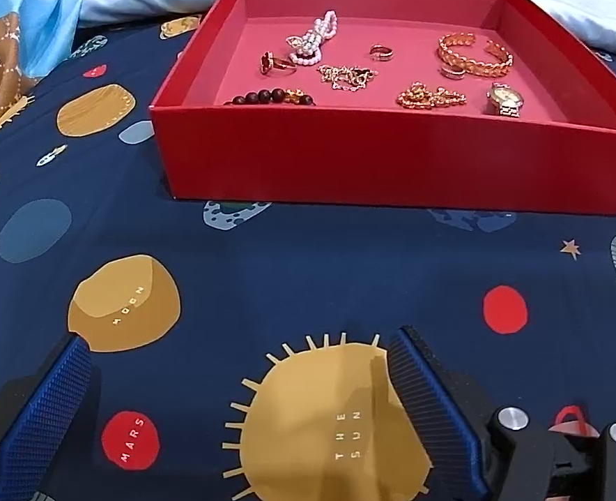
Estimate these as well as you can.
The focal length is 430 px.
> The navy planet-print bedsheet at [235, 264] to the red open box at [410, 165], how far?
A) 64.6 centimetres
B) 32.1 centimetres
C) 7.9 centimetres
D) 15.9 centimetres
C
> Does the gold watch at [505, 100] appear deeper in the image than the red open box at [410, 165]?
A) Yes
B) No
A
> From the camera, how far is the surface at [95, 301]?
A) 112.7 centimetres
B) 15.1 centimetres
C) 29.5 centimetres
D) 57.7 centimetres
B
> Pick the nearer of the navy planet-print bedsheet at [235, 264] and the surface at [129, 141].
A) the surface at [129, 141]
B) the navy planet-print bedsheet at [235, 264]
B
> I'd like to know the distance between the surface at [65, 389] and the gold watch at [505, 100].
A) 110.2 centimetres
B) 25.4 centimetres
C) 52.9 centimetres
B
